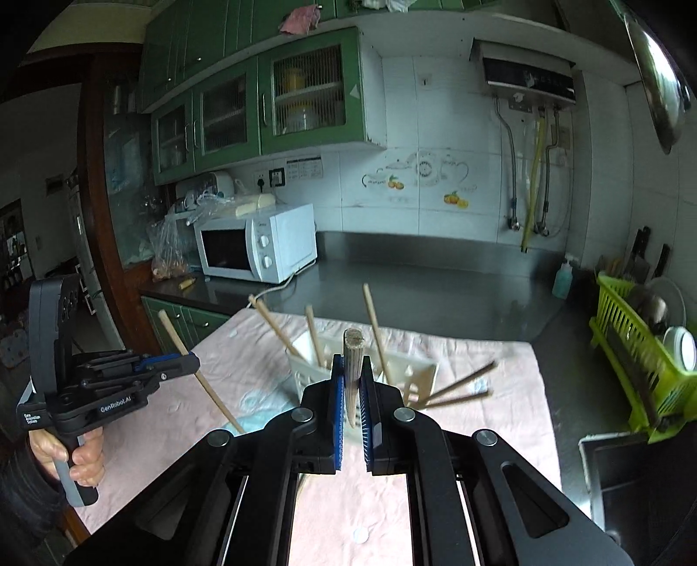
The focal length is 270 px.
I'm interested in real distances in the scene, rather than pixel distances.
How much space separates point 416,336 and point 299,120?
2.671ft

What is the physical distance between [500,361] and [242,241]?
0.884 metres

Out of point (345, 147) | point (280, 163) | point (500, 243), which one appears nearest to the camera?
point (345, 147)

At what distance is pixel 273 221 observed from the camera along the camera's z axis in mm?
837

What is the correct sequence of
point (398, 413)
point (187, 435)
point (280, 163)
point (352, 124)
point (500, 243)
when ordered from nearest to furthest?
1. point (398, 413)
2. point (187, 435)
3. point (352, 124)
4. point (500, 243)
5. point (280, 163)

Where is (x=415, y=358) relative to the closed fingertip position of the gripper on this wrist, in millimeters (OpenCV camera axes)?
(85, 42, 196)

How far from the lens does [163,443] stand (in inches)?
13.06

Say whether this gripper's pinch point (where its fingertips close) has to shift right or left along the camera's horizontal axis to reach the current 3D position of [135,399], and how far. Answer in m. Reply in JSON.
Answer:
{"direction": "left", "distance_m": 0.153}

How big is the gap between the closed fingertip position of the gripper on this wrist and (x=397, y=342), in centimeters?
47.5

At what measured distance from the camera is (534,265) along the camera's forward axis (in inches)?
35.41

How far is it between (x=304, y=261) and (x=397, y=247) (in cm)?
38.5

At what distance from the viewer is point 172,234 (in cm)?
107.8

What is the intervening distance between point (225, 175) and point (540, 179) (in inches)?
53.41

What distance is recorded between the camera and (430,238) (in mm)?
1022

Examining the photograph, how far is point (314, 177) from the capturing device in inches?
42.69

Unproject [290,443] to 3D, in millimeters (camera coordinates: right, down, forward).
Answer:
(-16, 41, 66)

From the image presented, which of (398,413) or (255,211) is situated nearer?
(398,413)

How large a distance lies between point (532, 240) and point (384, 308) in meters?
0.687

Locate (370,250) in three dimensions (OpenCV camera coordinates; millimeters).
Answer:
(98, -197, 1128)

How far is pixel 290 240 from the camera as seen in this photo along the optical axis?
948 mm

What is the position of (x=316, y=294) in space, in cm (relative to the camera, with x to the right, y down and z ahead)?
(-9.9, -0.6, 85.8)

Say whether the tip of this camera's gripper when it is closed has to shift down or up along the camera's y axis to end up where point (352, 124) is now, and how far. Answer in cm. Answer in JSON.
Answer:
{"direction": "up", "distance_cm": 53.0}

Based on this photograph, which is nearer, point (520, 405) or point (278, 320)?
point (520, 405)

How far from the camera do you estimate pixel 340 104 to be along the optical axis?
2.231ft

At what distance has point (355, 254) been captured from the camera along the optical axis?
1159 millimetres

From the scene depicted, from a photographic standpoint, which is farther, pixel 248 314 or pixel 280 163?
pixel 280 163

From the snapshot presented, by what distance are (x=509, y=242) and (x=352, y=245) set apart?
0.669 m
